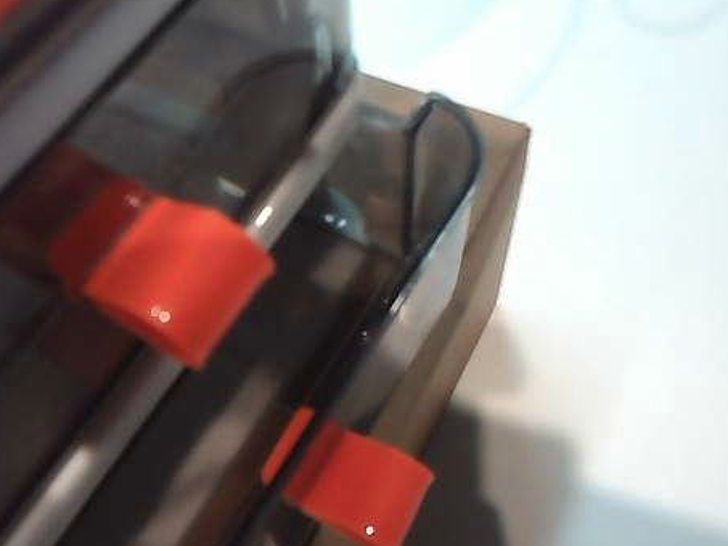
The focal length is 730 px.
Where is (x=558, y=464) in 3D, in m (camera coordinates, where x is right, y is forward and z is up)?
(0.062, 0.236, -0.062)

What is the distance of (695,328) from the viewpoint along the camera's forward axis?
0.850 ft

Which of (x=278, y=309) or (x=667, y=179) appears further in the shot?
(x=667, y=179)

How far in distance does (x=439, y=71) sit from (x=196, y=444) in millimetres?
230

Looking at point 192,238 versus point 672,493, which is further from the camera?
point 672,493

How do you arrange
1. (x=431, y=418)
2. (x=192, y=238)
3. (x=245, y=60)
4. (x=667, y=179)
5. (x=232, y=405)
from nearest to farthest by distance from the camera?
(x=192, y=238) < (x=245, y=60) < (x=232, y=405) < (x=431, y=418) < (x=667, y=179)

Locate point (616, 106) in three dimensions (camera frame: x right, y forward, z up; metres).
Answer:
(0.104, 0.313, 0.068)

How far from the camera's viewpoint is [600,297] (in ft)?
0.875

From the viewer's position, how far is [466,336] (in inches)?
8.69

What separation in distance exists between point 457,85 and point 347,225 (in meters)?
0.175

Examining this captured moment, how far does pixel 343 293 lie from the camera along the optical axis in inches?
6.48

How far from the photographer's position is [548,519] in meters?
0.227

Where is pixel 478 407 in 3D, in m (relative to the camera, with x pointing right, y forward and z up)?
(0.039, 0.247, -0.046)

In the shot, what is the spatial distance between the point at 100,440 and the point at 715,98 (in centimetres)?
29.7

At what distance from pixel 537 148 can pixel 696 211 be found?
64 millimetres

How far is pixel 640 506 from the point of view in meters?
0.228

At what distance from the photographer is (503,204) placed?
191mm

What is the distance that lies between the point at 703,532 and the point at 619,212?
11.9 cm

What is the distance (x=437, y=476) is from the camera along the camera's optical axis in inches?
9.26

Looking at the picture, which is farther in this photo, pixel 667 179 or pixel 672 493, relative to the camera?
pixel 667 179

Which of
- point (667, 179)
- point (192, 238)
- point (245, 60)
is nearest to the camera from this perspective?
point (192, 238)

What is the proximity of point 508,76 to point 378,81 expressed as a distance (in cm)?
14.2

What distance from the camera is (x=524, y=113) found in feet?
1.029
